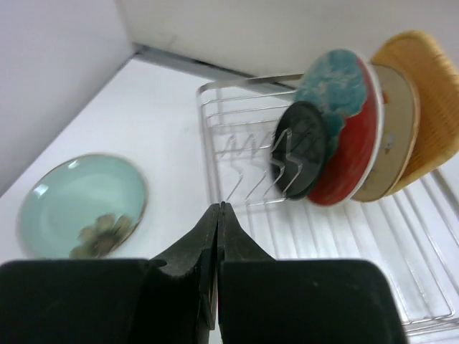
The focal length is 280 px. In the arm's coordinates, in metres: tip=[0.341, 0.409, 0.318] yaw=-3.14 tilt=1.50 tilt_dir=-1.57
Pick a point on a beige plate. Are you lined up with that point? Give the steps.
Beige plate: pixel (391, 129)
Going straight down, the gripper lands at: (233, 311)
Error right in the image ~ 0.203 m
Error up in the image ~ 0.178 m
Image right, in the arm's axes = (cos(yaw), sin(yaw)) = (cos(-3.14), sin(-3.14)) = (-1.000, -0.002)
Image up, in the arm's axes = (-sin(yaw), cos(yaw)) = (0.002, -1.000)
Move = error right * image right + error up * image up = 0.203 * (-1.000, -0.002) + 0.178 * (0.002, -1.000) = (-0.203, -0.178) m
Target = tip + move = (0.341, 0.409) + (-0.203, -0.178) = (0.138, 0.231) m
Distance to move = sqrt((-0.203)**2 + (-0.178)**2) = 0.270 m
Lined up (within 0.02 m)? 0.270 >= 0.02, so no
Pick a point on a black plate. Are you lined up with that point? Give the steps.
Black plate: pixel (301, 147)
Going straight down, the gripper lands at: (233, 311)
Error right in the image ~ 0.101 m
Error up in the image ~ 0.192 m
Image right, in the arm's axes = (cos(yaw), sin(yaw)) = (cos(-3.14), sin(-3.14)) = (-1.000, -0.002)
Image up, in the arm's axes = (-sin(yaw), cos(yaw)) = (0.002, -1.000)
Move = error right * image right + error up * image up = 0.101 * (-1.000, -0.002) + 0.192 * (0.002, -1.000) = (-0.101, -0.192) m
Target = tip + move = (0.341, 0.409) + (-0.101, -0.192) = (0.240, 0.217) m
Distance to move = sqrt((-0.101)**2 + (-0.192)**2) = 0.217 m
Lined up (within 0.02 m)? 0.217 >= 0.02, so no
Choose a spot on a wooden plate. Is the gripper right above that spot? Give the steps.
Wooden plate: pixel (427, 100)
Going straight down, the gripper lands at: (233, 311)
Error right in the image ~ 0.238 m
Error up in the image ~ 0.194 m
Image right, in the arm's axes = (cos(yaw), sin(yaw)) = (cos(-3.14), sin(-3.14)) = (-1.000, -0.002)
Image up, in the arm's axes = (-sin(yaw), cos(yaw)) = (0.002, -1.000)
Move = error right * image right + error up * image up = 0.238 * (-1.000, -0.002) + 0.194 * (0.002, -1.000) = (-0.238, -0.194) m
Target = tip + move = (0.341, 0.409) + (-0.238, -0.194) = (0.103, 0.215) m
Distance to move = sqrt((-0.238)**2 + (-0.194)**2) = 0.307 m
Lined up (within 0.02 m)? 0.307 >= 0.02, so no
